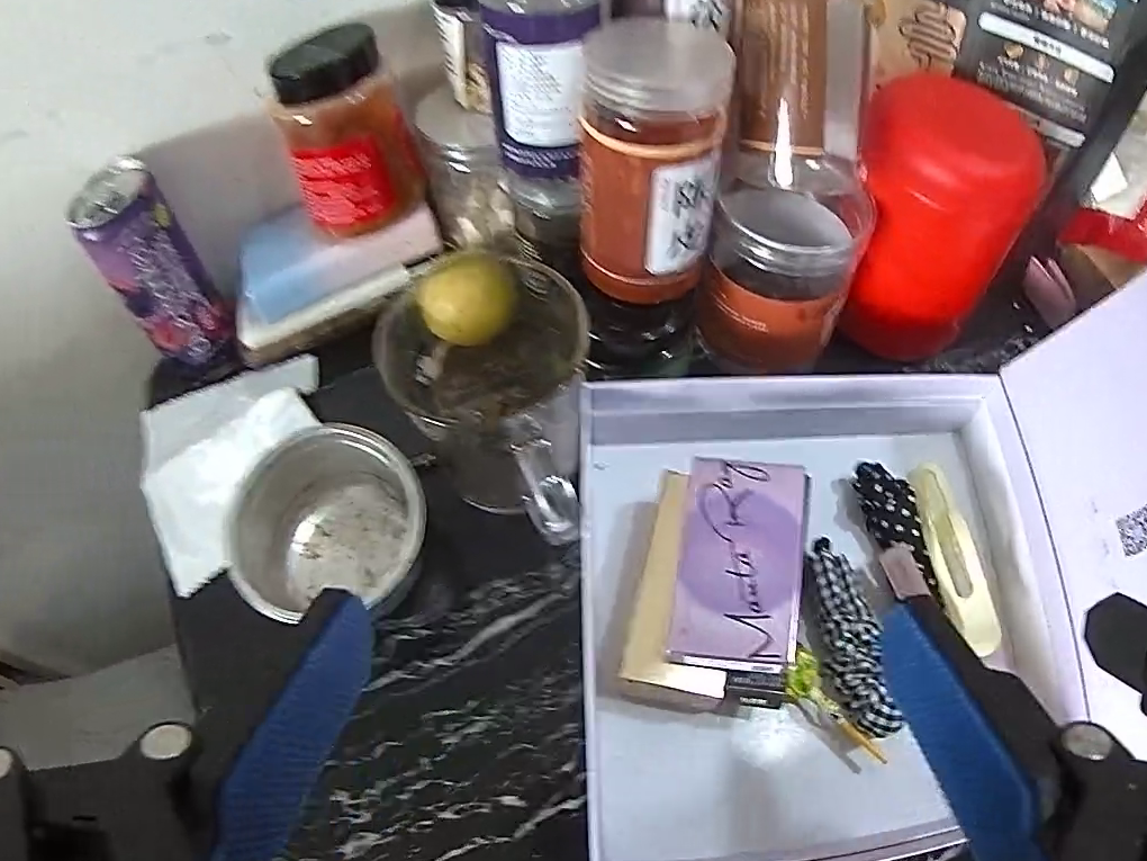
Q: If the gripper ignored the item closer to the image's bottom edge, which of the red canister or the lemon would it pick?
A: the red canister
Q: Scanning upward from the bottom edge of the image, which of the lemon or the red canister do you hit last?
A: the red canister
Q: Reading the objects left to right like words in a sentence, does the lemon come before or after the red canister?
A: before
